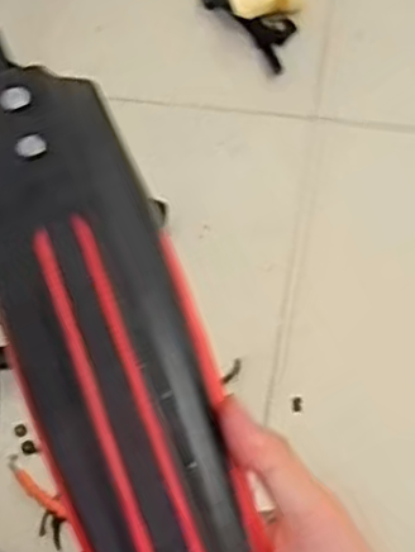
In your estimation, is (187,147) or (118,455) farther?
(187,147)

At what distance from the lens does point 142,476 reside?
12.65 inches

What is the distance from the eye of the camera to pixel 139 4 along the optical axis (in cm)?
161.3

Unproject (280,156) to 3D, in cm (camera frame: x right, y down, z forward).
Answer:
(12.5, -20.5, 141.2)

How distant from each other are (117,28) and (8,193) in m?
1.35

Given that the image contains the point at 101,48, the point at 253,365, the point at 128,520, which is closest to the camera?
the point at 128,520

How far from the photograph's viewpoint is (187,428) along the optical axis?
32.7 centimetres

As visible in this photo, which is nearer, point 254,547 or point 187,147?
point 254,547

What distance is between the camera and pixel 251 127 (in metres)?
1.45

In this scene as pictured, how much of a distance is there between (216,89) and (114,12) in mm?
292

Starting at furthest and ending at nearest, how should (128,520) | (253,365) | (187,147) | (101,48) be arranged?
1. (101,48)
2. (187,147)
3. (253,365)
4. (128,520)

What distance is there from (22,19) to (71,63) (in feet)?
0.54

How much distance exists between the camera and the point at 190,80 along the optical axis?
152.0 cm

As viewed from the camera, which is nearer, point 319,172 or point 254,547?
point 254,547

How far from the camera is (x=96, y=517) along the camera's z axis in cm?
32.5

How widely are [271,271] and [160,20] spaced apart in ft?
1.92

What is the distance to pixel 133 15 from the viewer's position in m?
1.61

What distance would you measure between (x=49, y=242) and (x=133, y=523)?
116mm

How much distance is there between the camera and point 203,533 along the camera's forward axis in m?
0.32

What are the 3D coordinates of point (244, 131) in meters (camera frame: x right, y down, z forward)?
(0.066, -0.252, 1.440)

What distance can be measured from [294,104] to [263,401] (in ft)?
1.91

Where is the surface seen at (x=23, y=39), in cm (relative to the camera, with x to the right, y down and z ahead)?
(-35.6, -45.9, 164.9)

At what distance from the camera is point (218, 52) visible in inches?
59.85
